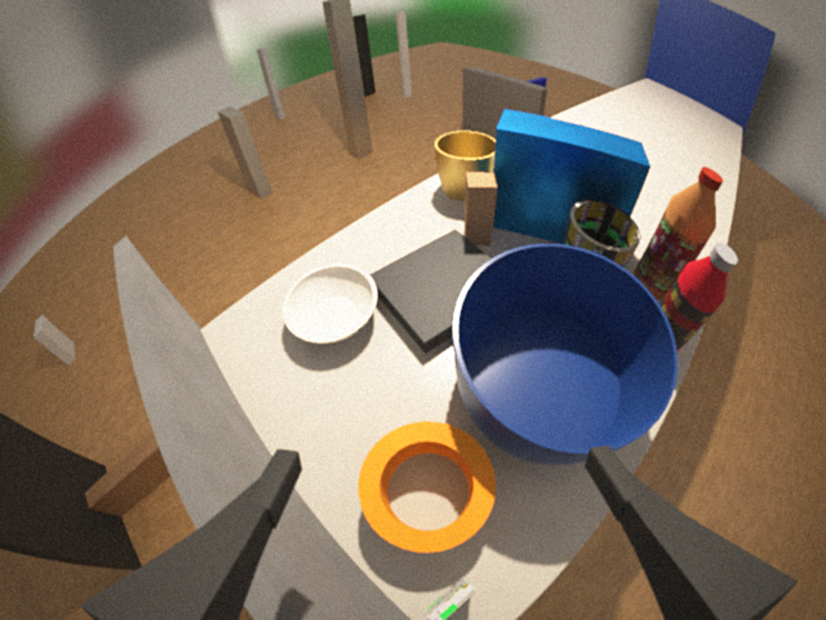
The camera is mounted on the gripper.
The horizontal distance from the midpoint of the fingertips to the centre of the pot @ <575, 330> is 6.6 inches.
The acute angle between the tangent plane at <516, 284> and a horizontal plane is 83 degrees.
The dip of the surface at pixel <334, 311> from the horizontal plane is 0 degrees.
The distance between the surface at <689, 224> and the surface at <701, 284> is 3.2 inches.
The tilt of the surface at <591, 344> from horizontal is 1 degree.
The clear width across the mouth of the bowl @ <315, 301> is 4.1 inches.
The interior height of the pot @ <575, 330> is 3.8 inches.
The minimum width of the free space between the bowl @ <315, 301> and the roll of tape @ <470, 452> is 4.8 inches.
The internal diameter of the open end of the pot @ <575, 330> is 7.9 inches.
